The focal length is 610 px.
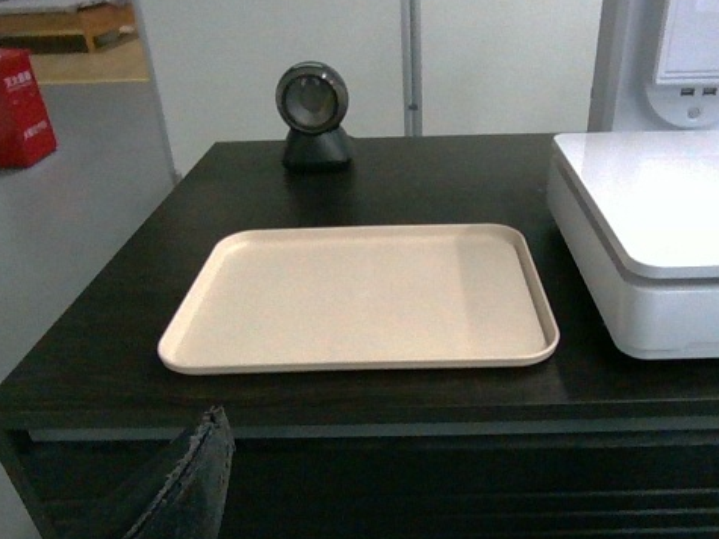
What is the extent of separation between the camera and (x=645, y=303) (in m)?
0.382

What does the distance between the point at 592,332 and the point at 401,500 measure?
19.4cm

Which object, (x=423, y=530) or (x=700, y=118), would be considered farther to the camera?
(x=700, y=118)

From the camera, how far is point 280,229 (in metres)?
0.668

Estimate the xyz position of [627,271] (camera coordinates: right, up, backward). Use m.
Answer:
(0.181, -0.001, -0.394)

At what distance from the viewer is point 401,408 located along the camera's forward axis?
0.412m

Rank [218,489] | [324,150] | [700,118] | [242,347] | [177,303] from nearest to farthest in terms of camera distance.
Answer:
1. [218,489]
2. [242,347]
3. [177,303]
4. [700,118]
5. [324,150]

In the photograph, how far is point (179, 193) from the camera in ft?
2.533

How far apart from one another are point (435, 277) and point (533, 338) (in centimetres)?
12.2

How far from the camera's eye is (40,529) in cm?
49.6

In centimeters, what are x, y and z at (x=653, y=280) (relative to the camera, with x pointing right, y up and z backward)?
(19.3, -0.7, -38.3)

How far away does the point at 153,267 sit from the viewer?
613 mm

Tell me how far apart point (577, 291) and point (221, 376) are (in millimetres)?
300

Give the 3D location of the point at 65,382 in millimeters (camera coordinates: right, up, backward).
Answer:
(-214, -83, -465)

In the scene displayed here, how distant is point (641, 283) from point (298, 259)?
326mm

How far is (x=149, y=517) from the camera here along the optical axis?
0.248 feet

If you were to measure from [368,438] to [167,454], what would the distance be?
0.355 meters

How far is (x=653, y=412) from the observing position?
39.0 centimetres

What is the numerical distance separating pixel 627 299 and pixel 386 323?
0.188 metres

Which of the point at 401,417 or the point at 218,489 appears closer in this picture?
the point at 218,489

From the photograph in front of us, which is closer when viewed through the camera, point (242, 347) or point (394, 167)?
point (242, 347)

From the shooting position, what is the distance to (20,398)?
45.1cm

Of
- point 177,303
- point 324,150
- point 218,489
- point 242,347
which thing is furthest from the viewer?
point 324,150
